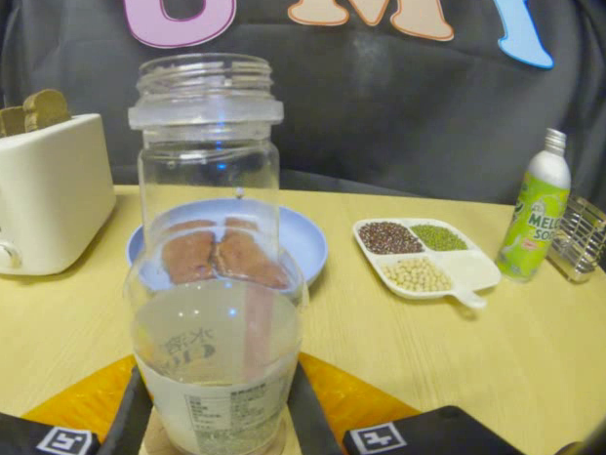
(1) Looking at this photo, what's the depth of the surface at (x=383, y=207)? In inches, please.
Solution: 18.7
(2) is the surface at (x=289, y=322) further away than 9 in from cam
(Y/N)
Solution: N
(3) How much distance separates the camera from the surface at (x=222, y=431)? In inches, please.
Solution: 3.8
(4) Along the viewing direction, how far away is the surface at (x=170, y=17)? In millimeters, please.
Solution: 472
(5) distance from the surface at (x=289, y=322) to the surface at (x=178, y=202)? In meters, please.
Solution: 0.055
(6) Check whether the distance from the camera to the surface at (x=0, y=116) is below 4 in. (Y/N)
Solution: N
